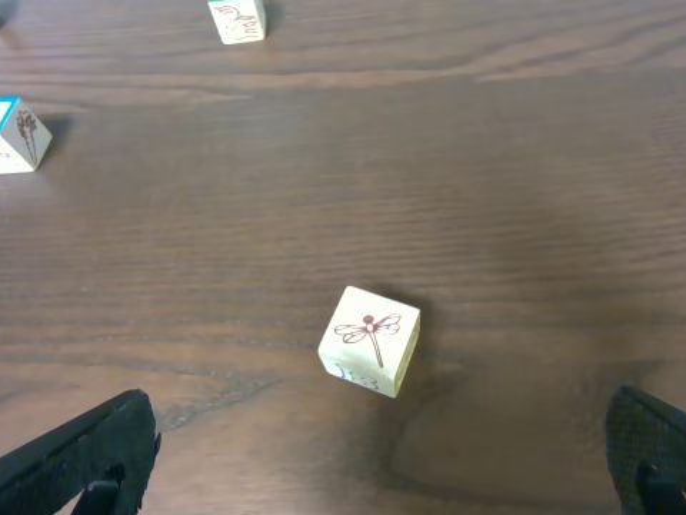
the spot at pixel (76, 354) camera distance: 21.7 centimeters.
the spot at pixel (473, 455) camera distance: 17.4 centimeters.
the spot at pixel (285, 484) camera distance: 17.7 centimeters.
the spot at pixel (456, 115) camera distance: 26.7 centimeters.
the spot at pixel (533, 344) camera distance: 19.2 centimeters.
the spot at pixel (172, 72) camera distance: 31.8 centimeters.
